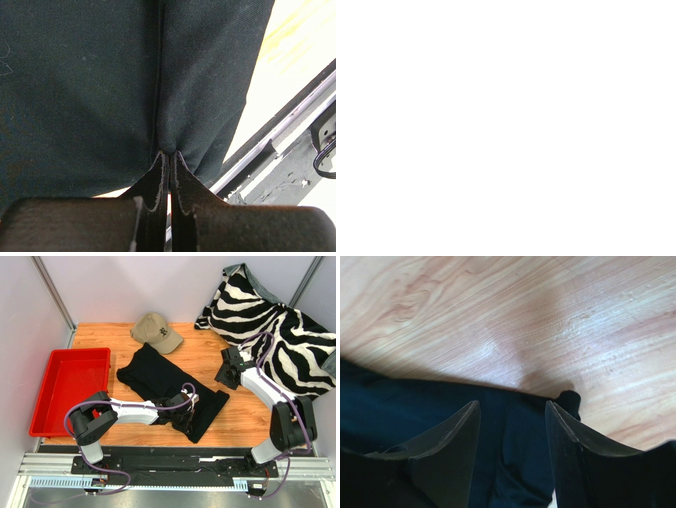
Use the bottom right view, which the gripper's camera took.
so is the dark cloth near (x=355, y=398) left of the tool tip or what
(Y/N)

Y

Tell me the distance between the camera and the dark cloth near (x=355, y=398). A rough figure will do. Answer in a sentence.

The range from the camera to the dark cloth near (x=355, y=398) is 243 mm.

